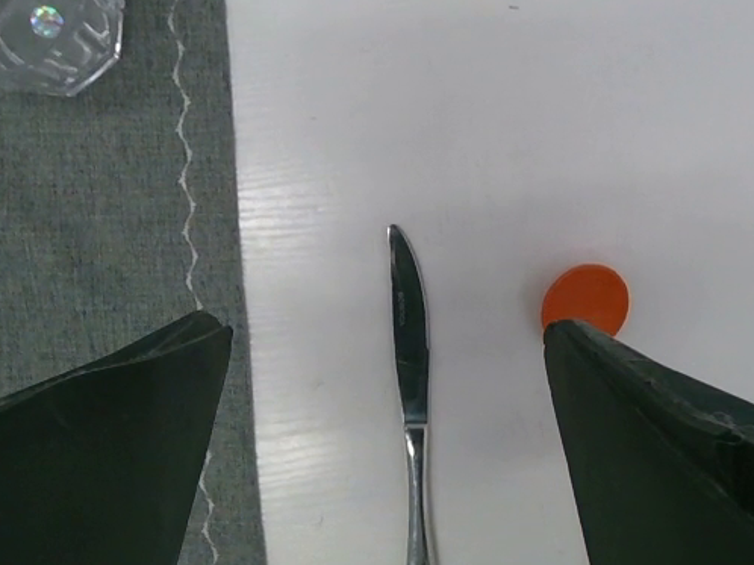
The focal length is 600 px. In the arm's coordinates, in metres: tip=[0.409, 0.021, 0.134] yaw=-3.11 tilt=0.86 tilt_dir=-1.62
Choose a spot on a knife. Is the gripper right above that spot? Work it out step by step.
Knife: pixel (409, 320)
Spot straight below the gripper: (362, 292)
Error right in the image ≈ 0.022 m
Error up in the image ≈ -0.013 m
Image right, in the arm's axes = (cos(yaw), sin(yaw)) = (cos(-3.11), sin(-3.11)) = (-1.000, -0.032)
Image up, in the arm's axes = (-sin(yaw), cos(yaw)) = (0.032, -1.000)
Move = error right × image right + error up × image up = 0.022 × (-1.000, -0.032) + (-0.013) × (0.032, -1.000) = (-0.022, 0.012) m
New position = tip + move = (0.409, 0.021) + (-0.022, 0.012) = (0.387, 0.033) m
Length of the move = √((-0.022)² + 0.012²) = 0.025 m
Lined up (within 0.02 m)? 0.025 ≥ 0.02, so no
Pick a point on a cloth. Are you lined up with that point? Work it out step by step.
Cloth: pixel (84, 227)
Spot straight below the gripper: (362, 292)
Error right in the image ≈ -0.121 m
Error up in the image ≈ 0.027 m
Image right, in the arm's axes = (cos(yaw), sin(yaw)) = (cos(-3.11), sin(-3.11)) = (-1.000, -0.032)
Image up, in the arm's axes = (-sin(yaw), cos(yaw)) = (0.032, -1.000)
Move = error right × image right + error up × image up = -0.121 × (-1.000, -0.032) + 0.027 × (0.032, -1.000) = (0.122, -0.023) m
New position = tip + move = (0.409, 0.021) + (0.122, -0.023) = (0.531, -0.002) m
Length of the move = √(0.122² + (-0.023)²) = 0.124 m
Lined up (within 0.02 m)? 0.124 ≥ 0.02, so no
